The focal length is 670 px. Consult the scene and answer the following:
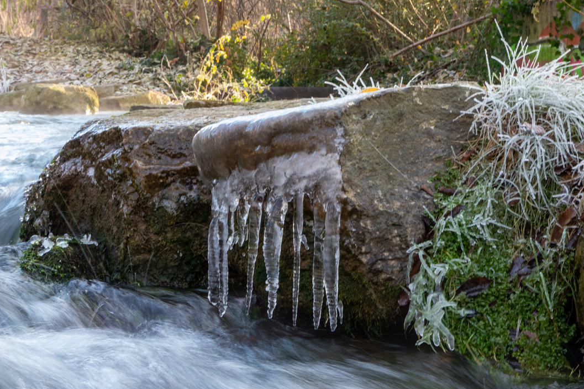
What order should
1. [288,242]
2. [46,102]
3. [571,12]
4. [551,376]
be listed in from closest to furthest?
[551,376]
[288,242]
[571,12]
[46,102]

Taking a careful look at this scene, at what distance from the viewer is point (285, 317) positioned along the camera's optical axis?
356cm

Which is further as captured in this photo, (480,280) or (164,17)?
(164,17)

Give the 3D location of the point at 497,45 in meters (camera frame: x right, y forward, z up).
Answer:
(2.79, 9.10, 2.03)

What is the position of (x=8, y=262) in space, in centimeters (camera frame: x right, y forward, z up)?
(-172, 403, -41)

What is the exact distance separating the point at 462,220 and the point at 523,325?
51 centimetres

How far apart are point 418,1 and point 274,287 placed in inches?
364

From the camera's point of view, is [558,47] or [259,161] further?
[558,47]

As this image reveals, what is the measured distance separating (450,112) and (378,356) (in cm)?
128

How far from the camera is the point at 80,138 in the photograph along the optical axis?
431cm

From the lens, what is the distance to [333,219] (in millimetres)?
3034

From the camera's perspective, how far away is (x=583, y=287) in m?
2.72

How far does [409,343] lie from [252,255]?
0.86 metres

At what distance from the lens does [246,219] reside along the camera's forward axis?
3265mm

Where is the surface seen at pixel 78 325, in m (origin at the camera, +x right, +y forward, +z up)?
(-1.12, 3.50, -0.69)

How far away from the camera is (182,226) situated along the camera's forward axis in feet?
12.4

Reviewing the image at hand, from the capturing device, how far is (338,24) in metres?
11.8

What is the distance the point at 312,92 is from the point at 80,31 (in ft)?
25.2

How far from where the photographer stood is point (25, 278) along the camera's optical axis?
382 cm

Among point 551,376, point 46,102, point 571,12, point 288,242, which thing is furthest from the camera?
point 46,102

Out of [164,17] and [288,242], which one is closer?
[288,242]

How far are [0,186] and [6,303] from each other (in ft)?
7.63

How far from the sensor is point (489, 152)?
3232 millimetres
